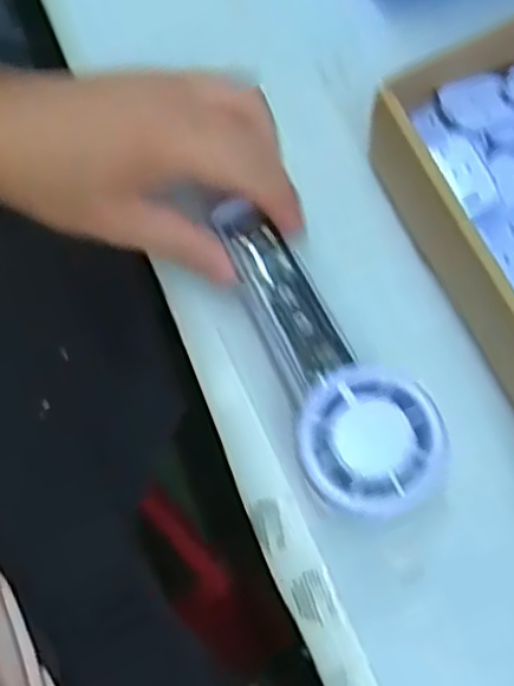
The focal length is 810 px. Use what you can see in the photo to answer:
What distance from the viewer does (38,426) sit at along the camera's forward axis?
50.6 cm

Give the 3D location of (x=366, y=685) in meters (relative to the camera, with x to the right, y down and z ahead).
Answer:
(0.046, 0.141, 0.361)

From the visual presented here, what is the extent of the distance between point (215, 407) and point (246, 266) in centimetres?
6.8

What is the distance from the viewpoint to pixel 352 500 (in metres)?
0.320

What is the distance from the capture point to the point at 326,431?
326 mm

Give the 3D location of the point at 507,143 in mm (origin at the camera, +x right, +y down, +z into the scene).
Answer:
(120, -96, 375)

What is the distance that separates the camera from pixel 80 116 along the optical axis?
1.088 ft

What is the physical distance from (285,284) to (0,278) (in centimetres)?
19.9

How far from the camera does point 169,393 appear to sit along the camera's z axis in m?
0.533

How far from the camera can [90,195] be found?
1.143ft

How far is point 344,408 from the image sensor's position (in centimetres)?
32.8

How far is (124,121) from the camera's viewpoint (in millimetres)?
331

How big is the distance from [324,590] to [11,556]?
0.757 feet

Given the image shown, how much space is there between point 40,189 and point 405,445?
188mm

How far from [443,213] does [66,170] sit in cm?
17.1

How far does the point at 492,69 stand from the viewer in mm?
374

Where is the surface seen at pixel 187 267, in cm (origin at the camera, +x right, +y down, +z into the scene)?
(-3.2, -3.6, 36.7)
